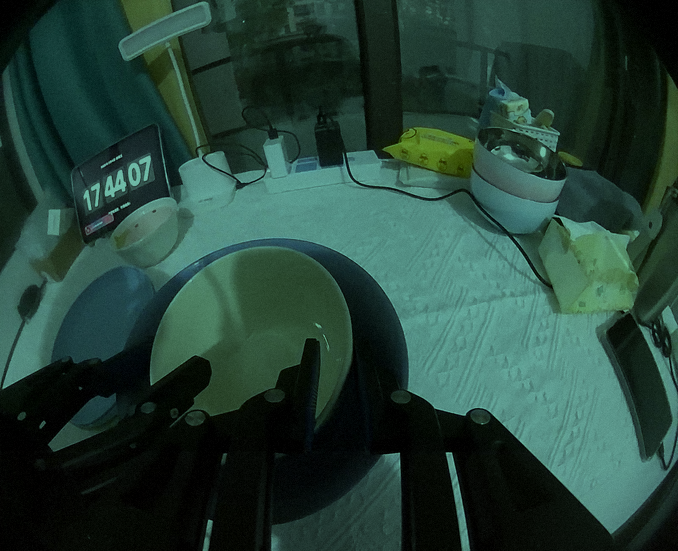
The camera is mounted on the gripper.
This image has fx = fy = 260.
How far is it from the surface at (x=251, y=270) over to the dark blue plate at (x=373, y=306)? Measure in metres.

~0.08 m

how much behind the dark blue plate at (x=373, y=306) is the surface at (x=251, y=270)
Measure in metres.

~0.03 m

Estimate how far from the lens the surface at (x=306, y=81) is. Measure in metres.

~1.46 m

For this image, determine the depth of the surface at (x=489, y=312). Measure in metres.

~0.20 m

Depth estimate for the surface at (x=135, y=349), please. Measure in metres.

~0.11 m

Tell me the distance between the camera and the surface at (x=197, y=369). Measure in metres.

~0.11 m

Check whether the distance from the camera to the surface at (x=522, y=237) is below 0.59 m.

yep

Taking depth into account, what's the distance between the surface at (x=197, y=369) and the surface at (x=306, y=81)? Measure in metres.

~1.96 m

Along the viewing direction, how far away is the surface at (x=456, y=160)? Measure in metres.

~0.32 m

